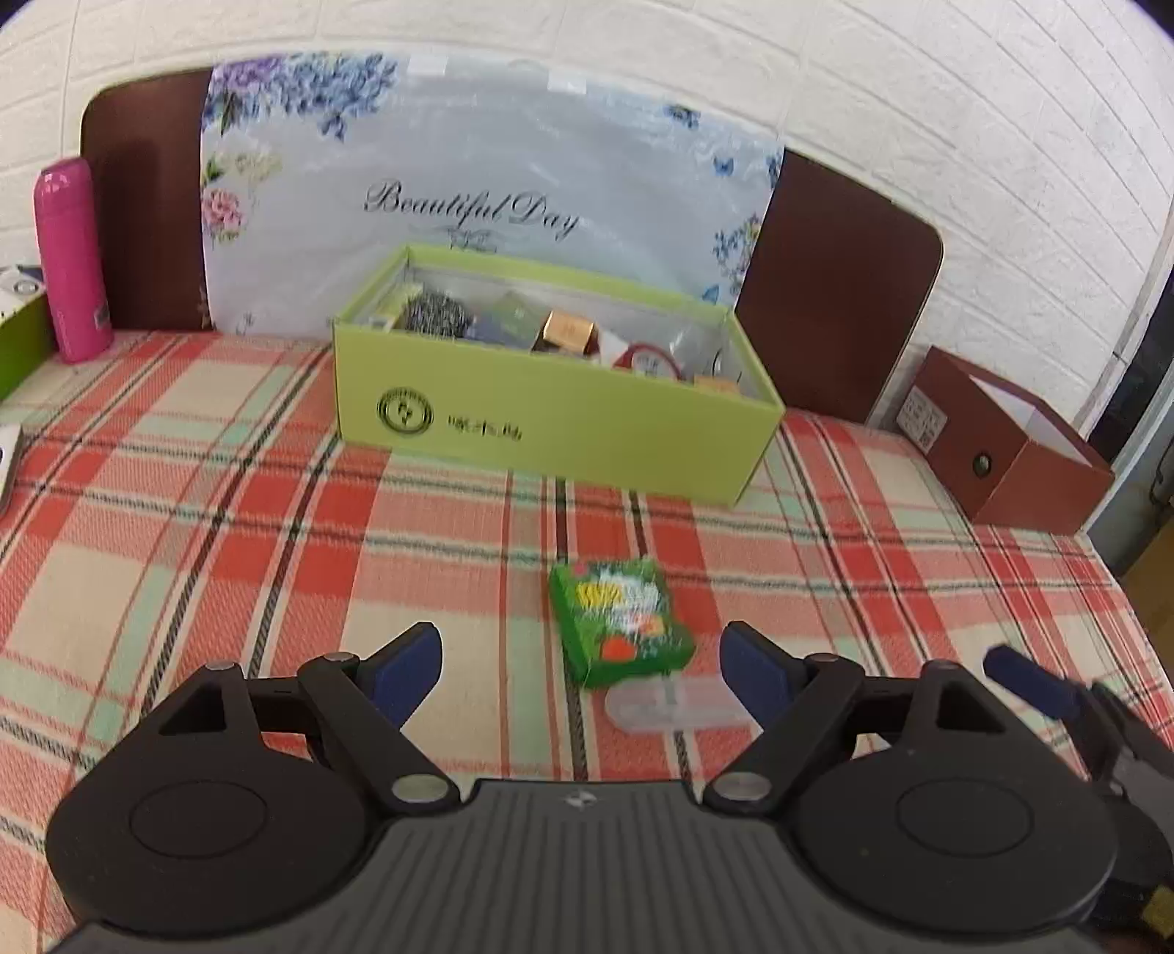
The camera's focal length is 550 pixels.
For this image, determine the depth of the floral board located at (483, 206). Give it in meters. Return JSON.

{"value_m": 0.382}

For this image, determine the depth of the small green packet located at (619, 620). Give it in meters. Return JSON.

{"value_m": 0.262}

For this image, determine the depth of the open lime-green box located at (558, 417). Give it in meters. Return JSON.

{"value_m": 0.324}

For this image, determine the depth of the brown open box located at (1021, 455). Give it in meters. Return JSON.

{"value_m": 0.385}

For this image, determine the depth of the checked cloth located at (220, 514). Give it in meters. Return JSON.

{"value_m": 0.268}

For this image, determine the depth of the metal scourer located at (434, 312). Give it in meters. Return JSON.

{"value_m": 0.315}

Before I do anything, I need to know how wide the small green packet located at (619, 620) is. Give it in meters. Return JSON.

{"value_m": 0.059}

